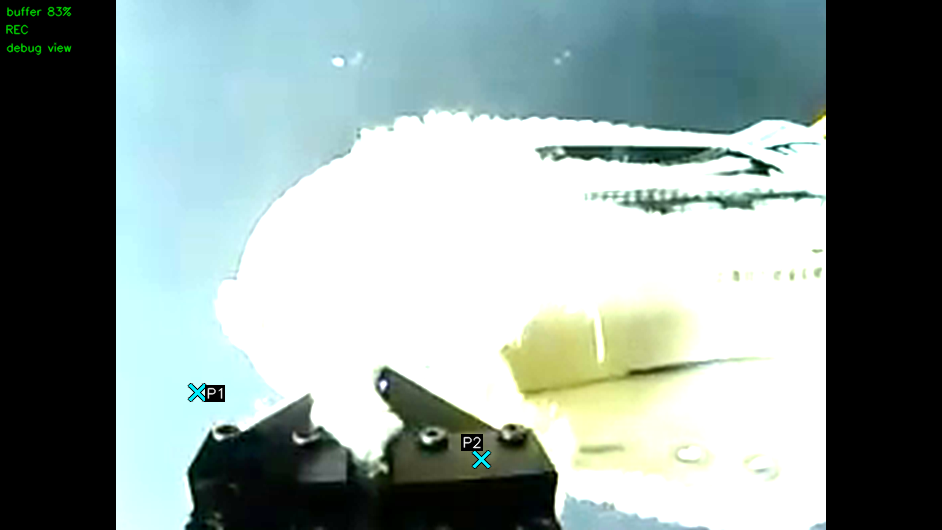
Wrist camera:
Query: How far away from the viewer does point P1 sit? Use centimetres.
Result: 22.6 cm
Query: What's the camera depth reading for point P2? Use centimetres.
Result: 8.3 cm
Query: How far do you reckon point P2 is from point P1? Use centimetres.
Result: 18.9 cm
